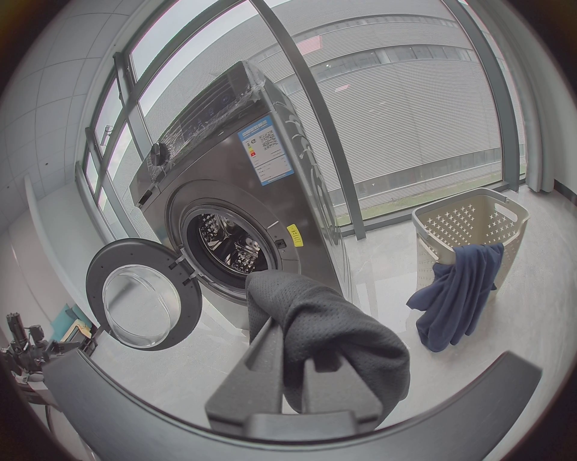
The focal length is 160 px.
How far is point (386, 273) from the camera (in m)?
0.676
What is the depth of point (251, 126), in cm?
23.5
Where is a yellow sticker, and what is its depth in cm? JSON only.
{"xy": [293, 229], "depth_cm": 32.1}
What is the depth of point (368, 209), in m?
1.039
